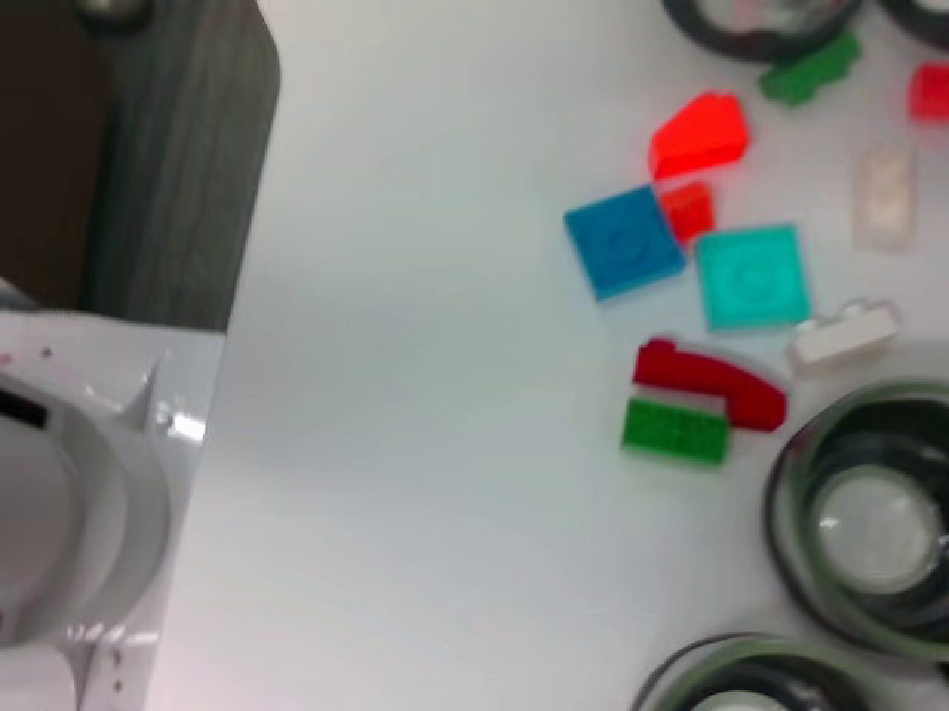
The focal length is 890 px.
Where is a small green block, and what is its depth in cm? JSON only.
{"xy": [657, 428], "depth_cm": 29.0}
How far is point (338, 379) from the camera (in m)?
0.31
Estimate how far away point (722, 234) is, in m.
0.31
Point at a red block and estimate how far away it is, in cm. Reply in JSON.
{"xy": [706, 134], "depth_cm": 31.3}
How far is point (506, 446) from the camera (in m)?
0.30
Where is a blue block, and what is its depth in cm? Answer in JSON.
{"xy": [620, 236], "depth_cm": 30.9}
